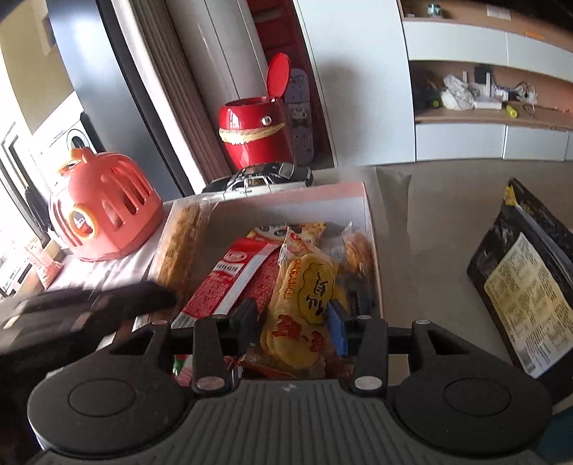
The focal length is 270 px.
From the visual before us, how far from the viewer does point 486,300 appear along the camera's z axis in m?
0.281

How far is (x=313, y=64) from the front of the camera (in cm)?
104.8

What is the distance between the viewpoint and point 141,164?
1028 mm

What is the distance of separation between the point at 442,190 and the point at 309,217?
3.731 feet

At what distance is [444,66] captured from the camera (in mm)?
1080

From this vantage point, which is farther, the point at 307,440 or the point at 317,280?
the point at 317,280

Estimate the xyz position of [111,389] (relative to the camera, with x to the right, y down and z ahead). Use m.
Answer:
(-0.042, 0.035, 0.045)

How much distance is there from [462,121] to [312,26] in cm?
88.6

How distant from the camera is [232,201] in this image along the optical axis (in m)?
0.259

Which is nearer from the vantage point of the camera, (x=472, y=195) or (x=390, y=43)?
(x=390, y=43)

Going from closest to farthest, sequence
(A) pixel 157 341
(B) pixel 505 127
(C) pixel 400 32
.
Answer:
(A) pixel 157 341 → (C) pixel 400 32 → (B) pixel 505 127

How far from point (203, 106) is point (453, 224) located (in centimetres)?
121.7

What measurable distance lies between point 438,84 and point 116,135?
165.5cm

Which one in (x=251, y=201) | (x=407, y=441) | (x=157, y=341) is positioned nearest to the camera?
(x=407, y=441)

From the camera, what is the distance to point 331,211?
0.803 feet

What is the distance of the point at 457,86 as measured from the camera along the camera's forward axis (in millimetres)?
1093

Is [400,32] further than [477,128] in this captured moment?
No

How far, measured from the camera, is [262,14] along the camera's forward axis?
3.523ft

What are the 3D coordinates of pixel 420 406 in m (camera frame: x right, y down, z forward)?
(0.028, 0.036, 0.045)

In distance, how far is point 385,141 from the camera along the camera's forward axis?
4.150ft

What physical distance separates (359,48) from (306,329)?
49.74 inches

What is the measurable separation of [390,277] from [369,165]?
128.8 centimetres

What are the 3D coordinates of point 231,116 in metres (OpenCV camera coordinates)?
(-0.205, -0.448, 0.860)
